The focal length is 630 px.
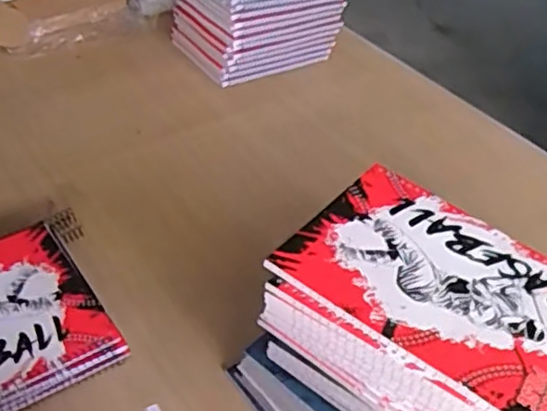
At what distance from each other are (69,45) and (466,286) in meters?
0.763

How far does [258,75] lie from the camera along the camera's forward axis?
947mm

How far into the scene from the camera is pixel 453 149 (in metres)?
0.856

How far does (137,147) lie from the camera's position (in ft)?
2.629

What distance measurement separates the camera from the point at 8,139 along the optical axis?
2.439 ft

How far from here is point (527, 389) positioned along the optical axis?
36.7cm

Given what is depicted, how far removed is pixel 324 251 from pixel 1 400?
267 mm

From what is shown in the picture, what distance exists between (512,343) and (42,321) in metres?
0.351

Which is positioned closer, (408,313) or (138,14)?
(408,313)

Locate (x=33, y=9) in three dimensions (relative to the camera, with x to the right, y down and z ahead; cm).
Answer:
(-35.8, -29.3, 91.2)

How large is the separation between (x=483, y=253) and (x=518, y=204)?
39.0cm

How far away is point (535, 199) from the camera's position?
0.820 m

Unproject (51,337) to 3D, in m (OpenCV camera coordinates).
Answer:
(-0.179, 0.107, 0.494)

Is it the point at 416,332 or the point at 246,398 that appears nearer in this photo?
the point at 416,332

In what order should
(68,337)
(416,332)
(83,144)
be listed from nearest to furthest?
1. (416,332)
2. (68,337)
3. (83,144)

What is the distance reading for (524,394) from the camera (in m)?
0.365

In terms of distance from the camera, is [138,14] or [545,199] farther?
[138,14]

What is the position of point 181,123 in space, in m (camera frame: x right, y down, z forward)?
(-0.125, -0.110, 0.843)

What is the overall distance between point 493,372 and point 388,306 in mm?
68

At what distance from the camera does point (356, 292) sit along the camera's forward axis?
1.338 feet

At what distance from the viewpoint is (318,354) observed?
1.382ft

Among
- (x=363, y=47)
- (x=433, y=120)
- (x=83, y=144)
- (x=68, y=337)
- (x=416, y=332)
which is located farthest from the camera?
(x=363, y=47)

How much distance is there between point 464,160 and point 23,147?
560 millimetres
